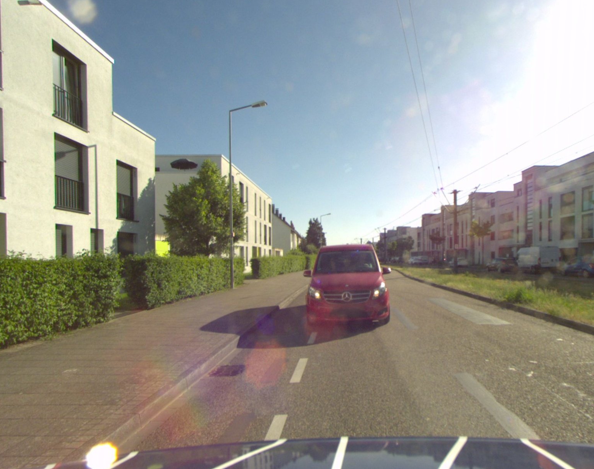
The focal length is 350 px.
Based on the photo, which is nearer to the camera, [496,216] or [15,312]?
[15,312]

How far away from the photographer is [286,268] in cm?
3051

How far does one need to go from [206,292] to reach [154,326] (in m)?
5.93

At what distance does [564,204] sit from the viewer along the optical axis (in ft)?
119

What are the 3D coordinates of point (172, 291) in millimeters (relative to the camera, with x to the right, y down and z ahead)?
(-3726, 1821, 11432)

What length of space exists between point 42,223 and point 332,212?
1907 inches

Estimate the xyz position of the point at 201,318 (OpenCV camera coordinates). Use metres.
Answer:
(-2.42, 2.22, 9.52)

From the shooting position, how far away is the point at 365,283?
765 centimetres

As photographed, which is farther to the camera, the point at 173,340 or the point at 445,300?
the point at 445,300

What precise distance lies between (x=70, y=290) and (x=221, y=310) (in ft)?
13.8

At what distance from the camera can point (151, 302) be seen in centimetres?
1026

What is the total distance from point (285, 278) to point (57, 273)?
18.4m

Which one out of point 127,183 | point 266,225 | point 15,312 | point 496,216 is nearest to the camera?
point 15,312

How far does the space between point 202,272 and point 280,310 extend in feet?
13.1

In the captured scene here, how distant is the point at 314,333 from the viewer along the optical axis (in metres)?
7.82

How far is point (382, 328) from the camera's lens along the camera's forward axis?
7.81 m

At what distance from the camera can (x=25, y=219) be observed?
1106cm

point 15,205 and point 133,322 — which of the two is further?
point 15,205

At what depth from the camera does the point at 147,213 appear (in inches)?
678

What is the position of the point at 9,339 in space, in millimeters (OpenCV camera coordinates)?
(-4471, 1696, 6162)

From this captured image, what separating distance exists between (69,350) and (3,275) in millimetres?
1554

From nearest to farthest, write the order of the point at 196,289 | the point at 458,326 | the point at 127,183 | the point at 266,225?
1. the point at 458,326
2. the point at 196,289
3. the point at 127,183
4. the point at 266,225

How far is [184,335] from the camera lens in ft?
24.6
